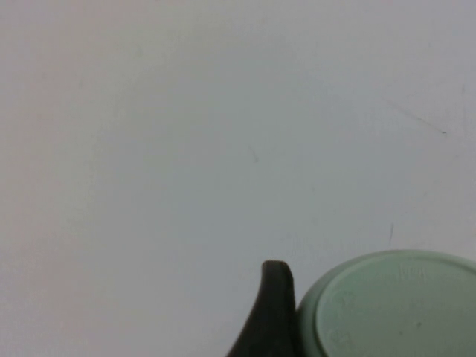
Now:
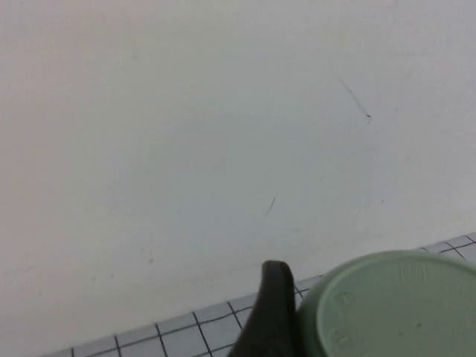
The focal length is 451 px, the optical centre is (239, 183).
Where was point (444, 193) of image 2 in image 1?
out of view
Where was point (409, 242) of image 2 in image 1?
out of view
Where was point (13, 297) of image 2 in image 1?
out of view
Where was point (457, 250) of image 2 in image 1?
out of view
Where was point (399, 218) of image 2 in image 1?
out of view
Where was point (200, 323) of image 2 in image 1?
out of view
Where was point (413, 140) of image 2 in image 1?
out of view
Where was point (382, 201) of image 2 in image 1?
out of view
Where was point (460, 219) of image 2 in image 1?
out of view
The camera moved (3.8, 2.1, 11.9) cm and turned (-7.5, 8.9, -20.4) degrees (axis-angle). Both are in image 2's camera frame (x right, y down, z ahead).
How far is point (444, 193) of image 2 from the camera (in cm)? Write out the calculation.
Match in image 1: out of view, so can't triangulate
Depth: about 67.4 cm
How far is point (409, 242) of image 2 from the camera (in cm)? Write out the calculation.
Match in image 1: out of view, so can't triangulate
Depth: about 71.8 cm
